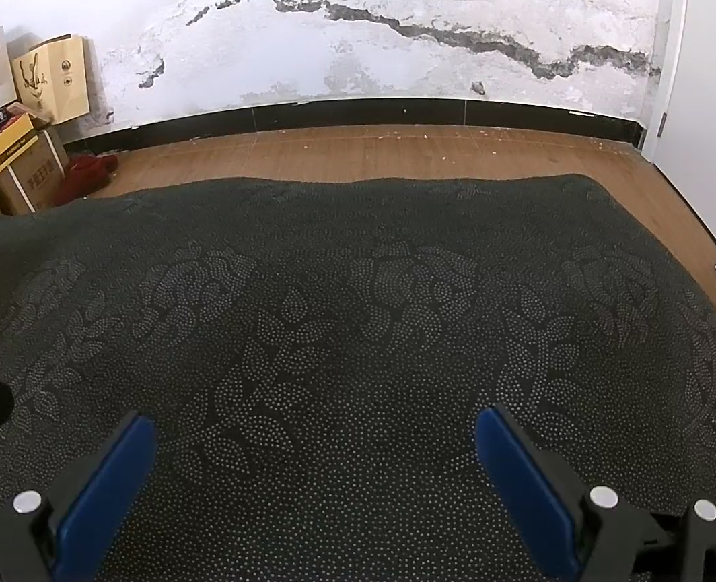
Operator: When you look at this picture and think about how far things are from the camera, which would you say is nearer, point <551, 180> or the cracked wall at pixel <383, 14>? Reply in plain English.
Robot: Of the cracked wall at pixel <383, 14> and point <551, 180>, the one nearer the lens is point <551, 180>.
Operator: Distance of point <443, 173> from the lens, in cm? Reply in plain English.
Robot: Relative to the camera, point <443, 173> sits at a depth of 120.9 cm.
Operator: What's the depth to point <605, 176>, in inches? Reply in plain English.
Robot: In camera coordinates, point <605, 176> has a depth of 48.4 in.
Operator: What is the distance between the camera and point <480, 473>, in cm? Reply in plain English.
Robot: The camera sees point <480, 473> at a depth of 19.0 cm.
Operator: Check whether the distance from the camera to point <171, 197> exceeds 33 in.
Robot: No
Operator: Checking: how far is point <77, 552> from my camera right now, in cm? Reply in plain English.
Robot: Point <77, 552> has a depth from the camera of 5.5 cm.
